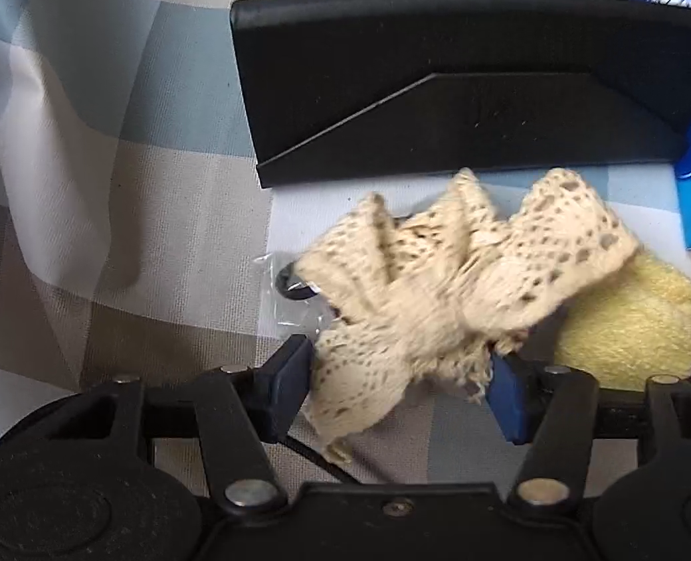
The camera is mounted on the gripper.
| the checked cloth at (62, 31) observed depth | 146 millimetres. |
